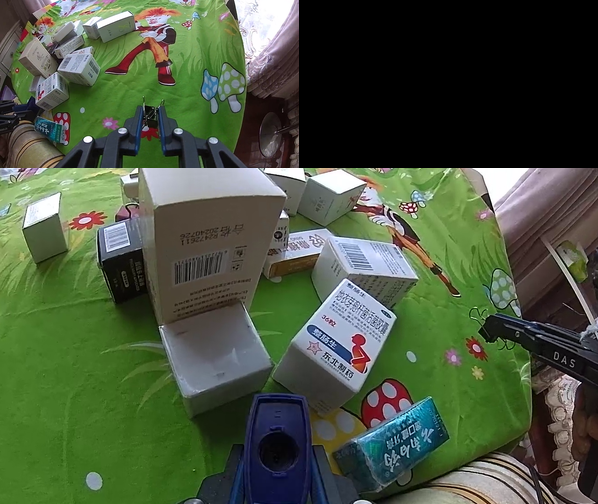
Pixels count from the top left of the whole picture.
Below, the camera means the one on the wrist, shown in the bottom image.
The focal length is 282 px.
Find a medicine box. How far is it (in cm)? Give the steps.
Position in the image: (336, 347)
Edges: (305, 324), (367, 373)
Size in the image = √((367 − 305)² + (373 − 324)²) = 79 px
True size ≈ 3.9 cm
Distance from the camera = focal length × true size / size in the image = 282 × 3.9 / 79 = 13.9 cm
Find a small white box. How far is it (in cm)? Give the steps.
Position in the image: (214, 362)
Edges: (172, 371), (260, 338)
Size in the image = √((260 − 172)² + (371 − 338)²) = 94 px
True size ≈ 4.4 cm
Distance from the camera = focal length × true size / size in the image = 282 × 4.4 / 94 = 13.2 cm
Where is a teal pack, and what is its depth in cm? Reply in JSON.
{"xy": [391, 443], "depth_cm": 13.5}
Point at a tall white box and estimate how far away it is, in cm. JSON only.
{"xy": [207, 232], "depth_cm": 9.1}
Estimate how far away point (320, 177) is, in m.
0.220
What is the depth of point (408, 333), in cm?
21.2
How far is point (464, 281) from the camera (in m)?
0.280
